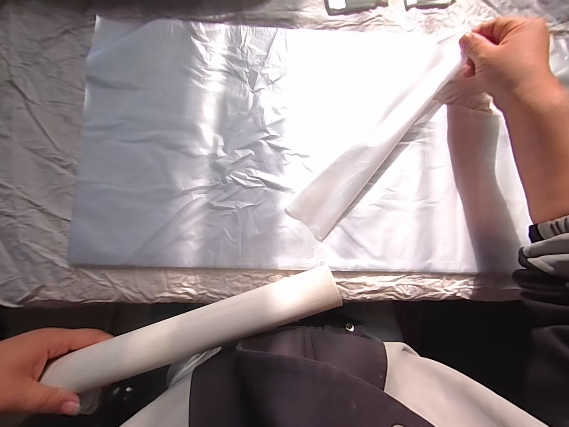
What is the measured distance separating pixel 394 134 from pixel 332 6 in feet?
0.649

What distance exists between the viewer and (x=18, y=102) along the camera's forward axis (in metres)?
0.293

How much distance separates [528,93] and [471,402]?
280 mm

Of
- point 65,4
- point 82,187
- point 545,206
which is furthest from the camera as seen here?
point 65,4

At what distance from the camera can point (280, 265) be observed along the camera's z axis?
28.8 centimetres

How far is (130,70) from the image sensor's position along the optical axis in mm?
307

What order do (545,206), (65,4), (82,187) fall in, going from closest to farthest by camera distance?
(545,206)
(82,187)
(65,4)

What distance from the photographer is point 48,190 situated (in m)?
0.285

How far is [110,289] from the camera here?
0.283 m

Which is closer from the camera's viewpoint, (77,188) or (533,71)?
(533,71)

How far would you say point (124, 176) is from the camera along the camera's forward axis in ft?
0.956

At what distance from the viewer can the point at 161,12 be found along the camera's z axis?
321 millimetres

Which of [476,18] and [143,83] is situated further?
[476,18]

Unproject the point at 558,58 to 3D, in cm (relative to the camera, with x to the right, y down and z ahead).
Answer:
(37.3, -21.1, 33.2)

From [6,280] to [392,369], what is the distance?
412 mm

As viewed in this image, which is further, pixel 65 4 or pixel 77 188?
pixel 65 4

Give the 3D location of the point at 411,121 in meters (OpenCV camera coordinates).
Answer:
(0.154, -0.111, 0.296)

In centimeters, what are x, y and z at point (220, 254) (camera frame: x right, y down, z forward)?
(-7.5, 4.8, 28.6)

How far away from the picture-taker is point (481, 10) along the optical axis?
0.344 metres

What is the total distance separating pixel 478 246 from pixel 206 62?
415 millimetres

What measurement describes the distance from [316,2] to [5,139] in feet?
1.398

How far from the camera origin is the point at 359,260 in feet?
0.965

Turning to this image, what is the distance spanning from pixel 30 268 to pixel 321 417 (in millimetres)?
347
